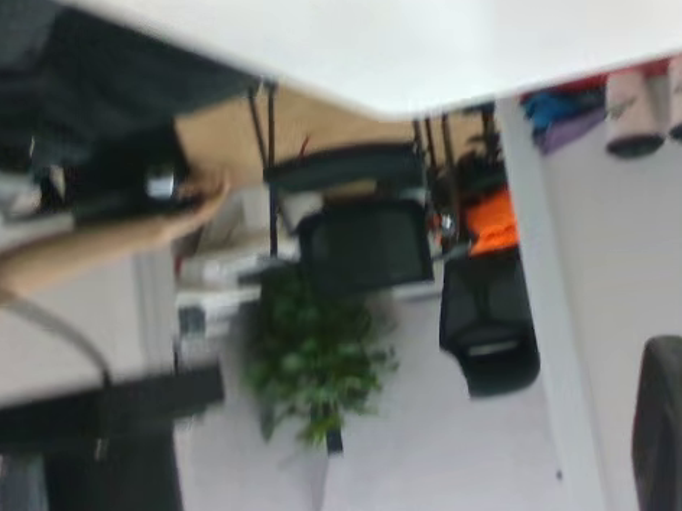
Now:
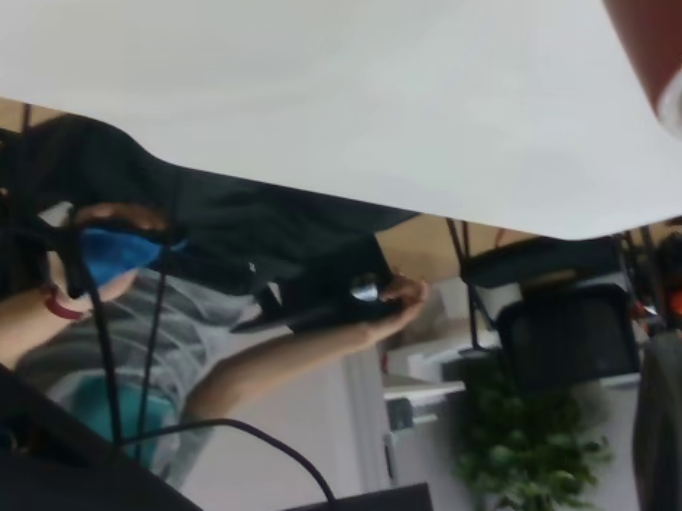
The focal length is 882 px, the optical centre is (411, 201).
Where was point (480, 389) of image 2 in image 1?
[275, 297]
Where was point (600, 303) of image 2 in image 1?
[399, 215]
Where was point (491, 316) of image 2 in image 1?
[292, 224]
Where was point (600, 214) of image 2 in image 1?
[422, 83]
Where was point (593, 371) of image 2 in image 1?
[386, 280]
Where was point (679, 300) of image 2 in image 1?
[473, 215]
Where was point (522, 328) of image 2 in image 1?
[321, 236]
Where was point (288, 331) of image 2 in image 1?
[72, 225]
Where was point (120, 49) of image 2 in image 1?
out of view
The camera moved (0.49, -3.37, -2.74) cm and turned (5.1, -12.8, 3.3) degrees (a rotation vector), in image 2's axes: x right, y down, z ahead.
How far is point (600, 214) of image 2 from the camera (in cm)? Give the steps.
In image 1: (422, 83)
Lens distortion: small
With the camera's turn undone = (422, 83) rotated by (-5.1, 12.8, -3.3) degrees = (617, 154)
Parallax in y = 154 − 214 = -60 px
Pixels from centre = 154 − 201 = -47 px
Depth = (focal length × move down − pixels from centre × move ahead) / parallax = (882 × (-3.37) − (-47) × (-2.74)) / (-60) = (-2972.34 − 128.78) / (-60) = -3101.12 / (-60) = 51.7 cm
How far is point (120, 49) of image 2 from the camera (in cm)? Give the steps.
In image 1: out of view, so can't triangulate
Depth ≈ 26.1 cm
